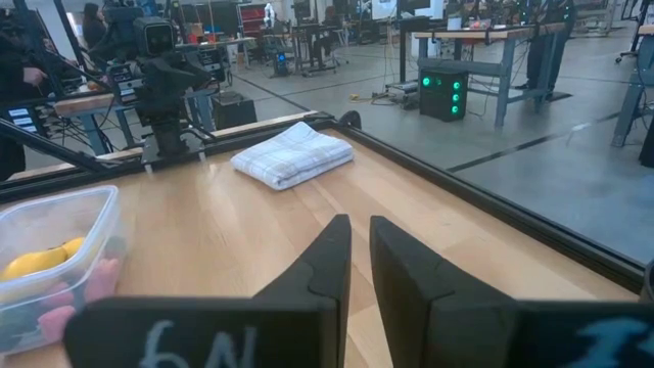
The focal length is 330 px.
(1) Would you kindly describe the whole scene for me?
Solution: A dark two-fingered gripper reaches over a light wooden table, which holds a folded checked cloth and a clear plastic container with yellow and pink items inside. Dark rails run along the table's edges, and black equipment stands near its far left side. Beyond it is a spacious room with workbenches, a black box with glowing green lights and a few people.
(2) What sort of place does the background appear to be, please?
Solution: It looks like a large indoor workshop or lab with workbenches and equipment on a grey floor.
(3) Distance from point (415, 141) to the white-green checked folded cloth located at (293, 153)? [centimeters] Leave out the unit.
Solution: 259.9
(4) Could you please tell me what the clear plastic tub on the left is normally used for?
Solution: Storing or carrying items.
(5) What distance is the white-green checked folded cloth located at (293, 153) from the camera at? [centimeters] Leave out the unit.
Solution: 54.8
